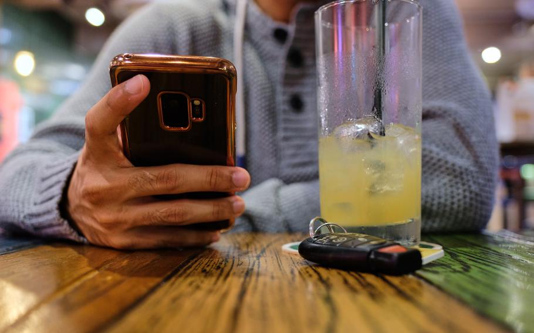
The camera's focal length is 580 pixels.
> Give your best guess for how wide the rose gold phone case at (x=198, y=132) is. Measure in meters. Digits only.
0.073
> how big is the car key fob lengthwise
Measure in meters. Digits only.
0.063
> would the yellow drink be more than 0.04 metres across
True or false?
True.
